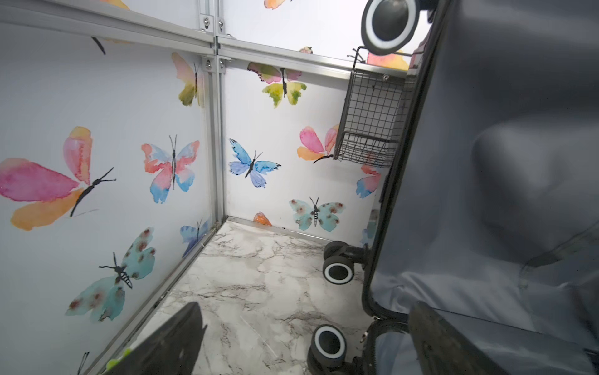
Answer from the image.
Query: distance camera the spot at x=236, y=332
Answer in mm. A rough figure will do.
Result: approximately 345 mm
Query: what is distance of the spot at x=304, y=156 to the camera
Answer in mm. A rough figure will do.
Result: approximately 521 mm
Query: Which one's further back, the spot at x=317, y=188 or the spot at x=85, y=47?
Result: the spot at x=317, y=188
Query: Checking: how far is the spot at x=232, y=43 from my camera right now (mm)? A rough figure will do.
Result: approximately 422 mm
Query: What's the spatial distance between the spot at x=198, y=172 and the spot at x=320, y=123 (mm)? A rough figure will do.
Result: approximately 309 mm
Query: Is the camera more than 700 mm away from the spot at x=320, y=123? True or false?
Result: false
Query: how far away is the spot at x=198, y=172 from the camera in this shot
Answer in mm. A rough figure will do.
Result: approximately 506 mm
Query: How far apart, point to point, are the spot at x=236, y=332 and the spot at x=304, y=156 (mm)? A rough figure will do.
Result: approximately 364 mm
